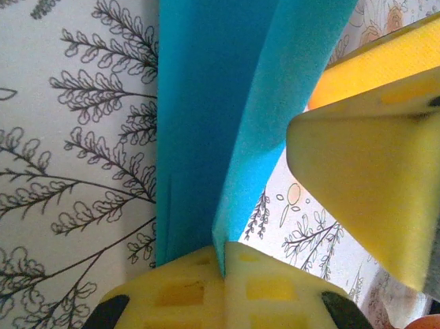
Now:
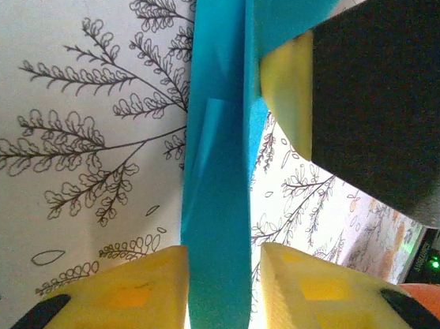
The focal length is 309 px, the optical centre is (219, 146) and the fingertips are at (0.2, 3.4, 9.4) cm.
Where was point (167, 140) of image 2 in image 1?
[130, 242]
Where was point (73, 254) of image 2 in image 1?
out of view
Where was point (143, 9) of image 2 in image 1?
[77, 98]
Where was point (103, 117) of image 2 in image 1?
[38, 242]
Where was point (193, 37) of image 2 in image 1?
[154, 113]
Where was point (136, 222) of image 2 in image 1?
out of view
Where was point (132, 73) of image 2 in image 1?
[72, 179]
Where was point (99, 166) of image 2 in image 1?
[41, 301]
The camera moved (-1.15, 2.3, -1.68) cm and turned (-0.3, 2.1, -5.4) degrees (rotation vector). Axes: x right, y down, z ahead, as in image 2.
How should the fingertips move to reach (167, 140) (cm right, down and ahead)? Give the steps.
Match in image 1: (130, 242)
Lens distortion: small
Without the rotation = (130, 242) rotated by (0.3, -2.1, 5.4) degrees = (109, 232)
Parallax in y = 232 - 140 = 92 px
Pixels from centre = 232 - 146 = 86 px
Depth = (focal length * move down - pixels from centre * move ahead) / parallax = (309 * 2.3 - 86 * (-1.68)) / 92 = (710.7 - (-144.48)) / 92 = 855.18 / 92 = 9.3 cm
Right of the camera = (x - centre x) * depth / focal length = (167 - 219) * 9.3 / 309 = -1.6 cm
Down from the camera = (y - centre y) * depth / focal length = (140 - 146) * 9.3 / 309 = -0.2 cm
From the fingertips = (right, down, depth) - fingertips = (-1.6, -0.2, 9.3) - (0.2, 3.4, 9.4) = (-1.8, -3.6, -0.1) cm
Is that point where the fingertips would close? no
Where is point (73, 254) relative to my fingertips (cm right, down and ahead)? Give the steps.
Match in image 1: out of view, so can't triangulate
Depth by eye ~ 7.8 cm
Right of the camera = (x - centre x) * depth / focal length = (73 - 219) * 7.8 / 309 = -3.7 cm
Down from the camera = (y - centre y) * depth / focal length = (254 - 146) * 7.8 / 309 = 2.7 cm
From the fingertips = (right, down, depth) - fingertips = (-3.7, 2.7, 7.8) - (0.2, 3.4, 9.4) = (-3.9, -0.7, -1.6) cm
Is that point where the fingertips would close? maybe
